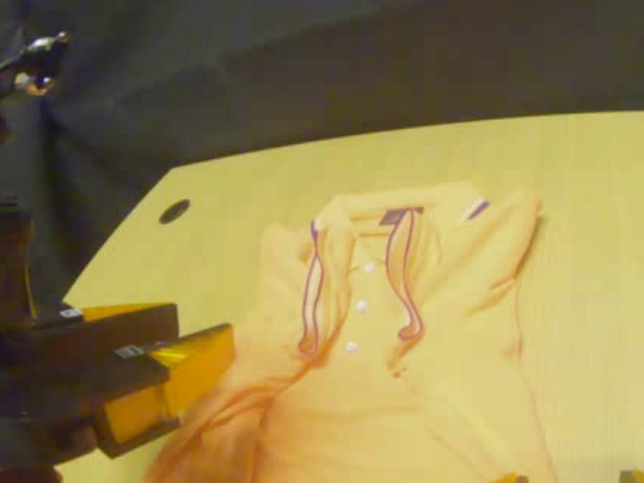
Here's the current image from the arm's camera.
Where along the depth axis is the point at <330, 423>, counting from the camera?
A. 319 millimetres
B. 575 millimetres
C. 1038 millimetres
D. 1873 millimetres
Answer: A
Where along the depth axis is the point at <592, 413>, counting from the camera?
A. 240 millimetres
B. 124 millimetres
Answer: A
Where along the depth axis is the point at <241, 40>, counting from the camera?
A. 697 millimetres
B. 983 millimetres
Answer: A
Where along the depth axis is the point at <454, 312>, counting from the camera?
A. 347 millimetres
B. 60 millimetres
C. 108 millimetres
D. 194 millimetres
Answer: A
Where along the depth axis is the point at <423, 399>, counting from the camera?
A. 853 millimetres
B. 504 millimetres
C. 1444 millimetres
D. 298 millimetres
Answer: D
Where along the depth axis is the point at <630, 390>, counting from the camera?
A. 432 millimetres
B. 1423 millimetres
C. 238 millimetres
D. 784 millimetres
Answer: C
